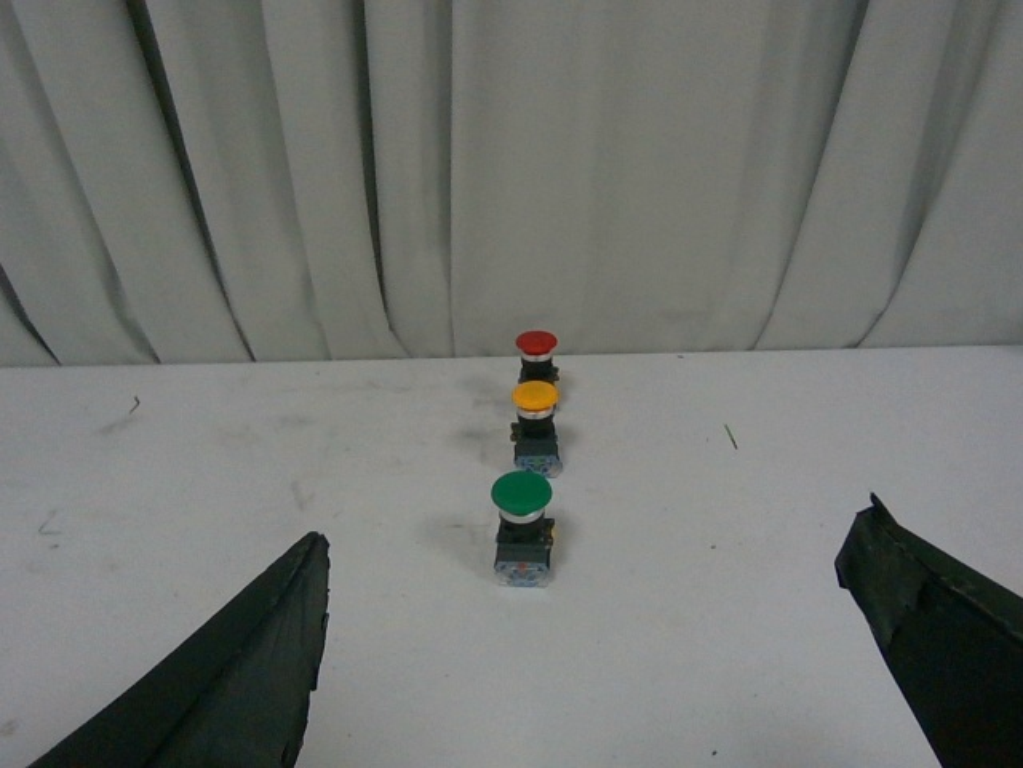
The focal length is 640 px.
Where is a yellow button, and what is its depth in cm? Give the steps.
Position in the image: (534, 396)
Endpoints: (513, 396), (557, 396)
Span in pixels = 557 − 513 = 44 px
True span ≈ 3.3 cm
Distance = focal length × true span ÷ span in pixels = 640 × 3.3 ÷ 44 = 48.0 cm
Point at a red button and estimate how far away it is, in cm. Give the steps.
Position in the image: (534, 343)
Endpoints: (517, 342), (557, 342)
Span in pixels = 557 − 517 = 40 px
True span ≈ 3.6 cm
Distance = focal length × true span ÷ span in pixels = 640 × 3.6 ÷ 40 = 57.6 cm
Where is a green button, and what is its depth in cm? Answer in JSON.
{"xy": [520, 492], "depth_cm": 39.6}
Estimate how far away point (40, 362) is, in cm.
71.7
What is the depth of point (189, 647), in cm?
7.3
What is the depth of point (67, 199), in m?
0.60
